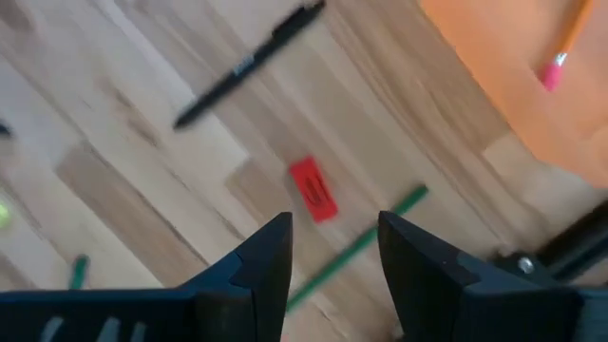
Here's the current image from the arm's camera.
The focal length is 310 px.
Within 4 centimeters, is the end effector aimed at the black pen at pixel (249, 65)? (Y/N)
N
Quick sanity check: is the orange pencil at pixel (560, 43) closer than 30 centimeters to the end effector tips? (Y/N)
Y
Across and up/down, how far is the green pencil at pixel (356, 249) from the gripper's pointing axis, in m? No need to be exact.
Aligning the claw with the green pencil at pixel (356, 249) in the gripper's frame takes 0.03 meters to the right and 0.09 meters down.
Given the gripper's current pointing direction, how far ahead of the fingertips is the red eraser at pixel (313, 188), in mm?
Estimated 123 millimeters.
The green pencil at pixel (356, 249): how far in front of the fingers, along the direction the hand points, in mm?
114 millimeters along the approach axis.
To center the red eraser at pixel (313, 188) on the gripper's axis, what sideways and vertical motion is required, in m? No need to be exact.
Aligning the claw with the red eraser at pixel (313, 188) in the gripper frame takes 0.01 meters to the left and 0.04 meters down.
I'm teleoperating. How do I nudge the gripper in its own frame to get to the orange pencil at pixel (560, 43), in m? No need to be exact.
You'd move 0.17 meters to the right, 0.07 meters up and 0.14 meters forward.
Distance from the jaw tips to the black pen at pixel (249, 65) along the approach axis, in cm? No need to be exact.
That'd be 15 centimeters.
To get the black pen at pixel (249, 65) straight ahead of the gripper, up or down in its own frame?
To aim directly at the black pen at pixel (249, 65), the end effector must shift, in its own frame, up.
